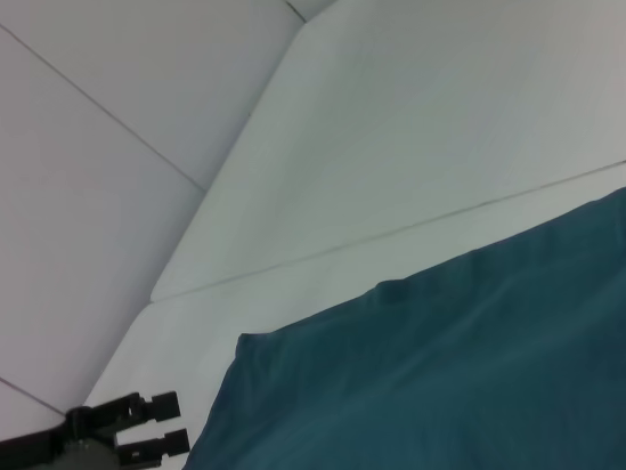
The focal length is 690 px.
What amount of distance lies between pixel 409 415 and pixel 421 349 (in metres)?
0.050

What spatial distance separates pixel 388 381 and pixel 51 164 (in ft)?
2.136

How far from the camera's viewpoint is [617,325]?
1.174ft

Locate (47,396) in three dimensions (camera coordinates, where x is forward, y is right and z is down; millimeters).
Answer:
(895, -339, 206)

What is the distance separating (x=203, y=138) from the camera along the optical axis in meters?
1.092

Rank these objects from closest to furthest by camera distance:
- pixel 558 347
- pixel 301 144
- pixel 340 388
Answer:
pixel 558 347 → pixel 340 388 → pixel 301 144

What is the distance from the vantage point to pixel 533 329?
400mm

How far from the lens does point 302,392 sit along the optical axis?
526 millimetres

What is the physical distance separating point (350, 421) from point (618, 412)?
0.625 feet

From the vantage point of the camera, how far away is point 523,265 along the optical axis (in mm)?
439

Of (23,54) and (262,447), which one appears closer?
(262,447)

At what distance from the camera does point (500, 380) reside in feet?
1.298

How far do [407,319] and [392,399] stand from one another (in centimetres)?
6.4

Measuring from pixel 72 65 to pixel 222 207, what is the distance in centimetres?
28.5

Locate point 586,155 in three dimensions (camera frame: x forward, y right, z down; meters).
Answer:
(0.461, 0.182, -0.053)

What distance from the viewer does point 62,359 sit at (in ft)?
2.993

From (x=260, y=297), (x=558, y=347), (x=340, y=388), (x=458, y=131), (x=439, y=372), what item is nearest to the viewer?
(x=558, y=347)

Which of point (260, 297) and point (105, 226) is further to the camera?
point (105, 226)

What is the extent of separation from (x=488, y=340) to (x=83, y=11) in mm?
810

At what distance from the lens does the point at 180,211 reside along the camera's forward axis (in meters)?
1.048

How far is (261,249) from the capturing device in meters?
0.772

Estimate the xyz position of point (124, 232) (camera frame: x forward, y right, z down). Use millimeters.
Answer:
(990, -266, -4)

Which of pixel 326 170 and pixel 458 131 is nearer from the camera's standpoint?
pixel 458 131
